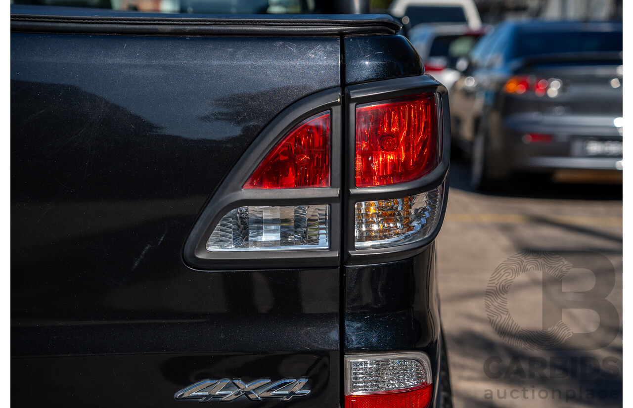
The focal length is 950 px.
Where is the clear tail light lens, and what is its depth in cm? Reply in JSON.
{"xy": [272, 228], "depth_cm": 126.4}
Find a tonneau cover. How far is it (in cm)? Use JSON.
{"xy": [198, 24], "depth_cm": 126.6}
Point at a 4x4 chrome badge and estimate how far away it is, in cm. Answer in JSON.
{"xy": [244, 389], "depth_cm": 127.5}
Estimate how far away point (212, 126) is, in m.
1.24
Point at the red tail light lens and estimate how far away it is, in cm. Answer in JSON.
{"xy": [396, 140], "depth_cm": 128.4}
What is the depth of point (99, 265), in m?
1.25
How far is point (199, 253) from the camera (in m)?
1.25
